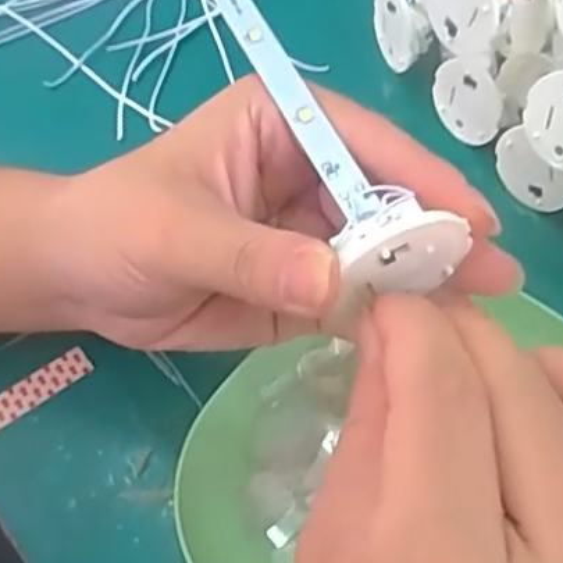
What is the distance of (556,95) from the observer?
11.02 inches

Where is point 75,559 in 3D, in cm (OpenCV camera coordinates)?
(-6.4, 9.0, 26.9)

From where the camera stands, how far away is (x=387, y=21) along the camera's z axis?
365 mm

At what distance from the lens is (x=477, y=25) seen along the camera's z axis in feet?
0.953

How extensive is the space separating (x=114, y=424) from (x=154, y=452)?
0.76 inches

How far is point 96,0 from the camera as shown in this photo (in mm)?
420

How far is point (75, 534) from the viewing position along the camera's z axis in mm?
273

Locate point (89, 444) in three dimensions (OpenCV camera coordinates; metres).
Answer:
(-0.065, 0.057, 0.291)

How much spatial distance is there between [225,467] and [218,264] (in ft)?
0.354

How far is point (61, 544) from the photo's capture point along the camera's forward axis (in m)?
0.272

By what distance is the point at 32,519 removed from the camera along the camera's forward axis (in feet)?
0.911

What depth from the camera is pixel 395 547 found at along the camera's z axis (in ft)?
0.417

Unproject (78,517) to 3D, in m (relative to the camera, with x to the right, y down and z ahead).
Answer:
(-0.065, 0.079, 0.276)

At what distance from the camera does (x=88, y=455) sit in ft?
0.949

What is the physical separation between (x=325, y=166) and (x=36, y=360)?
0.159 m
